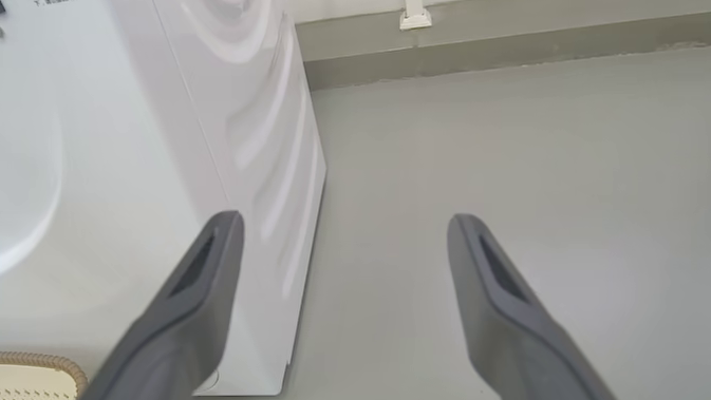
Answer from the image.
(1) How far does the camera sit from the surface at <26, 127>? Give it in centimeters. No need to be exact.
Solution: approx. 29 cm
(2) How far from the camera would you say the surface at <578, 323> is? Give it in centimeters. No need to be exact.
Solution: approx. 48 cm
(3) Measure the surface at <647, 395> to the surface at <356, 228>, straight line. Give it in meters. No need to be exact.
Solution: approx. 0.31 m
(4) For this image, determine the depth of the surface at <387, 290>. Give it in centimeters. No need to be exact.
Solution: approx. 54 cm
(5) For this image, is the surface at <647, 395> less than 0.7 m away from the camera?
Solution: yes
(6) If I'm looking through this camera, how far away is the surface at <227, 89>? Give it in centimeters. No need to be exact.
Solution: approx. 36 cm
